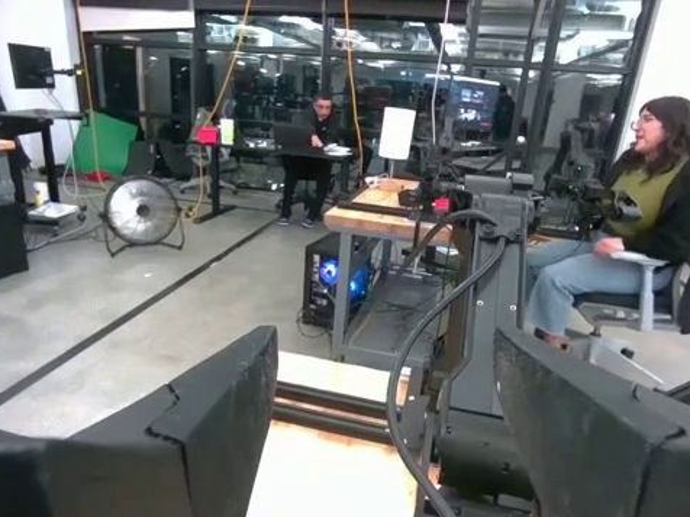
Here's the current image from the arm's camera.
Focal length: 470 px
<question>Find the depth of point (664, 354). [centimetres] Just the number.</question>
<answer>278</answer>
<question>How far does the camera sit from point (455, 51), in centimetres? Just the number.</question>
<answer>406</answer>
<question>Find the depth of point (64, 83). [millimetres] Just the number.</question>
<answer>3876</answer>
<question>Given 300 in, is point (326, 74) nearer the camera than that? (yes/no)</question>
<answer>Yes.</answer>
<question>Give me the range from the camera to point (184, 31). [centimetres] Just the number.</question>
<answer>470</answer>
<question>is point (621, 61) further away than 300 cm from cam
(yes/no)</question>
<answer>Yes.</answer>
